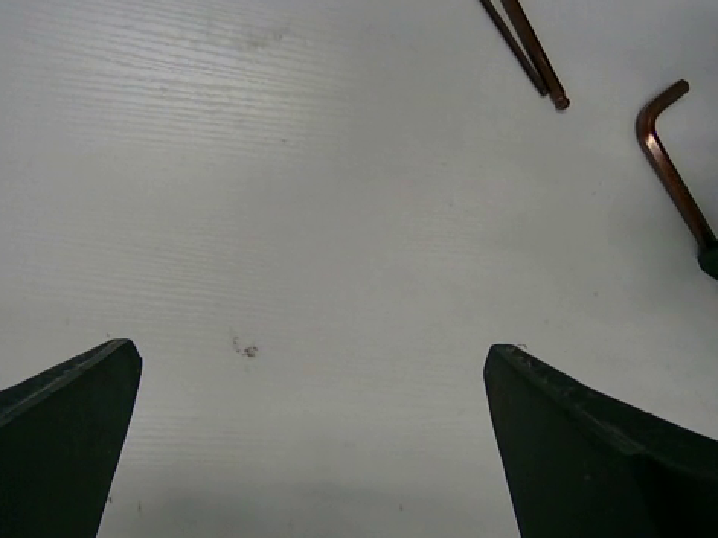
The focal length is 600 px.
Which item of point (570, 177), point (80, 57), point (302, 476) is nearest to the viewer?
point (80, 57)

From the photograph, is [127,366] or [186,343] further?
[186,343]

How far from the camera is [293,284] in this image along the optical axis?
363 mm

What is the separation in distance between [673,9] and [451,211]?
20.4 centimetres

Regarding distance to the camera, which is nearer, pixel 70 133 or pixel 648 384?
pixel 70 133

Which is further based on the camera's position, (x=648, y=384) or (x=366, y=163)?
(x=648, y=384)

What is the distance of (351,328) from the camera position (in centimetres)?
37.1

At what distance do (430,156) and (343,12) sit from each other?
10.1cm

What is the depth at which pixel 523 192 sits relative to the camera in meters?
0.39

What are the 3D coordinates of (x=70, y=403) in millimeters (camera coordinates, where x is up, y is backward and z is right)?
(-25, -110, -55)

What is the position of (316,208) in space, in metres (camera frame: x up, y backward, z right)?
(0.037, -0.364, -0.026)

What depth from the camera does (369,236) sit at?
0.37 m

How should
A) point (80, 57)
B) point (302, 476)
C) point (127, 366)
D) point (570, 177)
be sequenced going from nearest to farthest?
point (127, 366) < point (80, 57) < point (302, 476) < point (570, 177)

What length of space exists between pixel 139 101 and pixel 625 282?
33.1cm

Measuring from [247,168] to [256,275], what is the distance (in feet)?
0.21

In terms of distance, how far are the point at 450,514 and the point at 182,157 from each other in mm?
282

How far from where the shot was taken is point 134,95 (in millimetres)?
342

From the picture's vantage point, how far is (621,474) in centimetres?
8.2

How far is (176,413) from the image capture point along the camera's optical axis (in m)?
0.35

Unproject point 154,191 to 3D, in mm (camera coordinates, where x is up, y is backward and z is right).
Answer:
(46, -345, -120)

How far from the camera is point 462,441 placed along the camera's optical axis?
15.24 inches

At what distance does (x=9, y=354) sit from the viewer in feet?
1.09

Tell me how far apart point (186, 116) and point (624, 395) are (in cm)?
33.8
